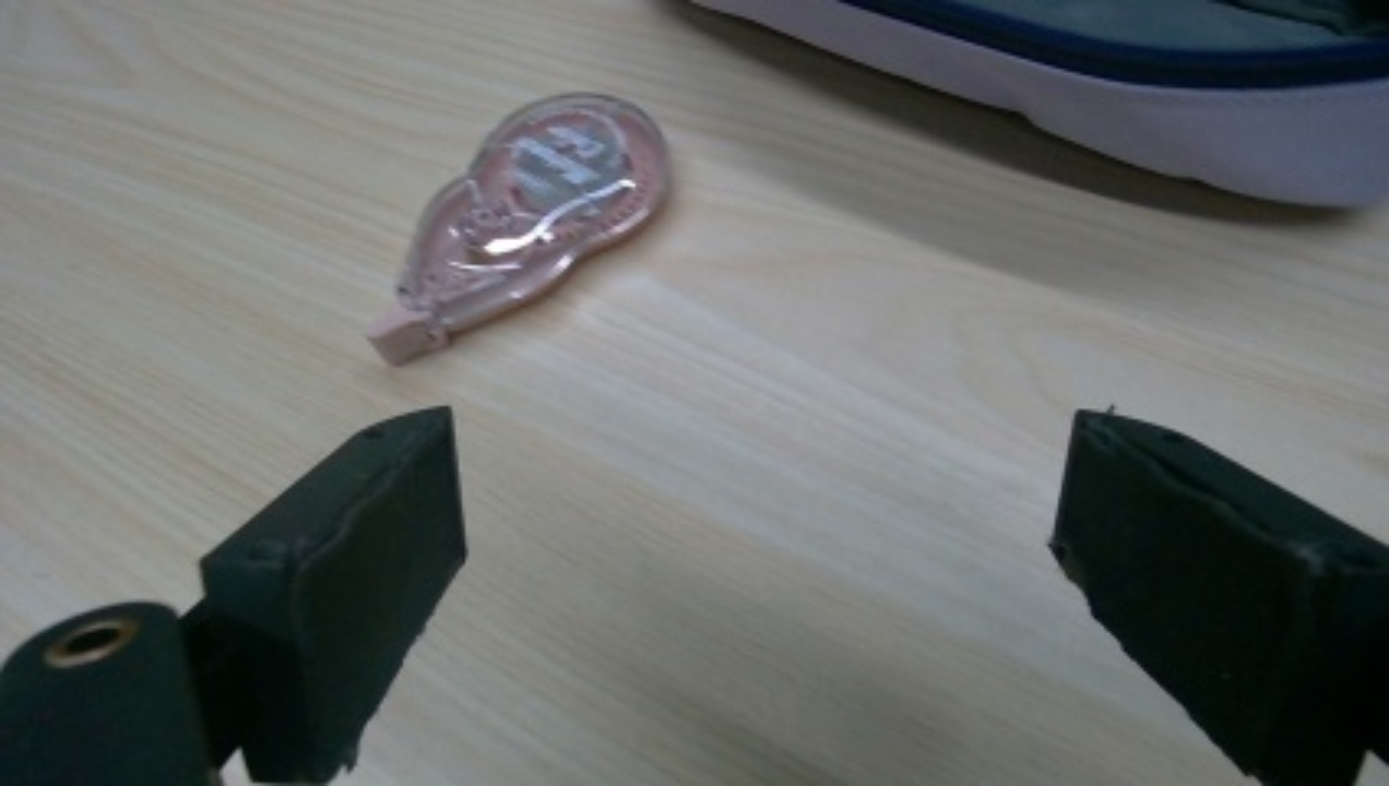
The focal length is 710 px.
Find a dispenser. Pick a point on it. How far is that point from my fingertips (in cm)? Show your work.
Where the fingertips would meet: at (749, 434), depth ≈ 11.2 cm
Dispenser: at (529, 207), depth ≈ 18.5 cm
Forward = object depth − fingertip depth = 18.5 − 11.2 = 7.3 cm
Right of the fingertips ≈ -5.2 cm
Down from the fingertips ≈ -5.5 cm
Straight-line distance = √(forward² + right² + down²) = √(7.3² + (-5.2)² + (-5.5)²) = 10.5 cm
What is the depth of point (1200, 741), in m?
0.119
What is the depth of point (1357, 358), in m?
0.154
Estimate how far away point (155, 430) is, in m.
0.164
